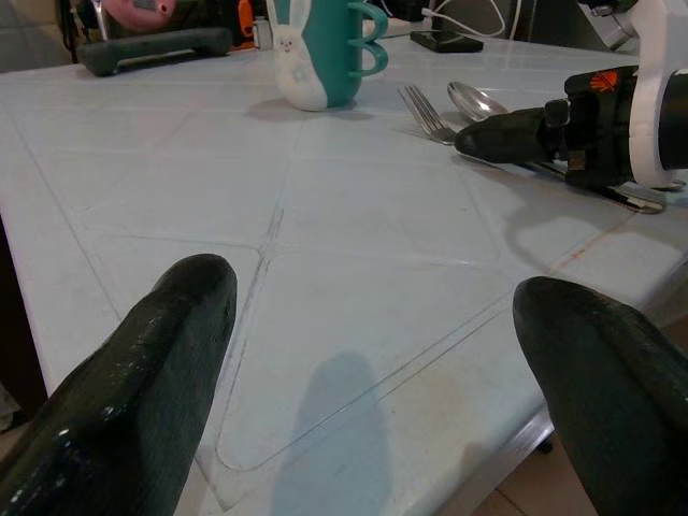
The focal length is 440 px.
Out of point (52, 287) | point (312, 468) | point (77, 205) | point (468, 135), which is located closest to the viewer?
point (312, 468)

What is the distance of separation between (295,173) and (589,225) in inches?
6.88

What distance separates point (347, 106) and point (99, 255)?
0.269 m

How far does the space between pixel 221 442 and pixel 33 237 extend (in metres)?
0.170

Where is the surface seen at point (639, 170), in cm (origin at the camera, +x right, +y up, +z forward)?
(15.0, 4.4, 22.6)

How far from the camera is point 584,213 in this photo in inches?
9.29

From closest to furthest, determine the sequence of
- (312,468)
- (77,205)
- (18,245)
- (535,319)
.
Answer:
(535,319), (312,468), (18,245), (77,205)

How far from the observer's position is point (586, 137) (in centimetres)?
23.9

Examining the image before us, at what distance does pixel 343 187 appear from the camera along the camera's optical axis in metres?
0.267

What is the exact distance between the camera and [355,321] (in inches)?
6.70

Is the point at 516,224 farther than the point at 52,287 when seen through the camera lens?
Yes

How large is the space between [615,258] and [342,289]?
0.421ft

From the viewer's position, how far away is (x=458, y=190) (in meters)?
0.261

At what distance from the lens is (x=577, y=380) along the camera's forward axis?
0.077 m

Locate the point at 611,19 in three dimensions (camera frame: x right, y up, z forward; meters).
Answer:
(0.135, 0.122, 0.226)

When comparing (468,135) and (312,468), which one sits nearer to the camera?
(312,468)

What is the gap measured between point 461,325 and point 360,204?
105mm

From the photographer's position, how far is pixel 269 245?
0.214 m

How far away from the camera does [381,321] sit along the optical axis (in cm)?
17.0

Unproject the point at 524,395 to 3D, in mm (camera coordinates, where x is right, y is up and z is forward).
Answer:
(56, -45, 141)

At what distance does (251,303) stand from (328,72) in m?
0.259

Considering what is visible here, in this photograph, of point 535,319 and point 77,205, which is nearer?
point 535,319

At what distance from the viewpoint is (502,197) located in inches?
9.97
